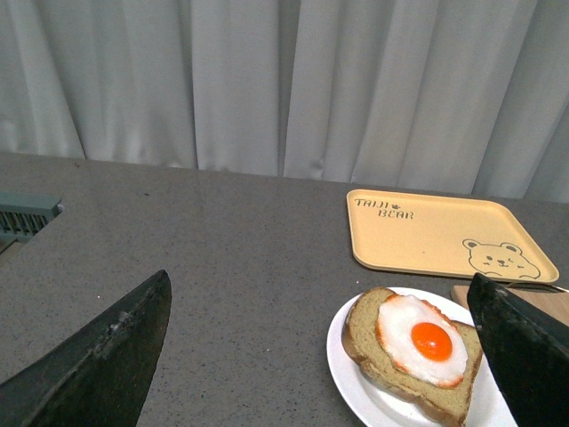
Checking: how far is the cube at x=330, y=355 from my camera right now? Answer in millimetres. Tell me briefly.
This photo doesn't show any cube.
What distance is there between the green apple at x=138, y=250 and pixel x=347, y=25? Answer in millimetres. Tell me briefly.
No green apple in view, so I can't say.
